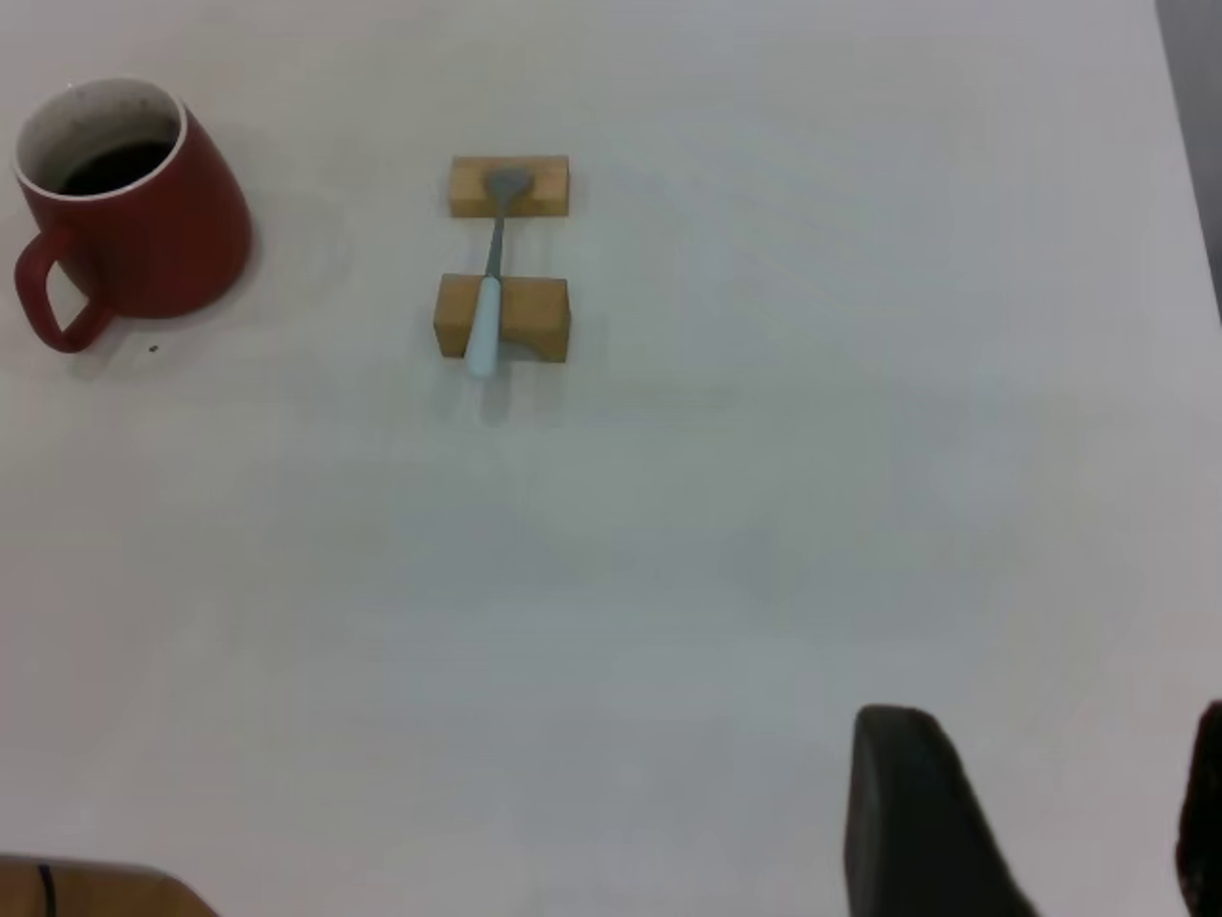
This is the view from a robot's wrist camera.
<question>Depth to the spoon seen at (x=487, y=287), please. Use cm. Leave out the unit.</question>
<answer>54.1</answer>
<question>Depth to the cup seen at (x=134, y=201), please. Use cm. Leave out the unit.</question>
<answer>51.4</answer>
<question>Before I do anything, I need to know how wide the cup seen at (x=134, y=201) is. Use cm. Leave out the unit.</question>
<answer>8.9</answer>
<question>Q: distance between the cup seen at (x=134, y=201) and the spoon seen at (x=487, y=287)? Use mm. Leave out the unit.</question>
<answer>158</answer>
